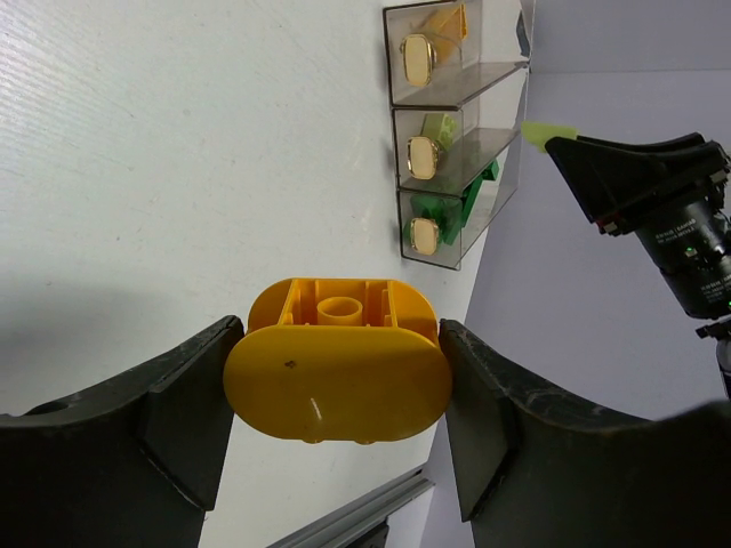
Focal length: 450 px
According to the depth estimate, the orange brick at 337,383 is 5 inches from the camera.
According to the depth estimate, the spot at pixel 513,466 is 3 inches from the camera.
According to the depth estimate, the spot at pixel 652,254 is 15 inches from the camera.
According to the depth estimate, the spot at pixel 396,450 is 24 inches from the camera.
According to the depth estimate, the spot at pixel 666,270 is 15 inches from the camera.
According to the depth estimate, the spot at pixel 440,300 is 24 inches from the camera.
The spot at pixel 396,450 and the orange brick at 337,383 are 21 inches apart.
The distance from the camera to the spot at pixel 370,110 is 15 inches.
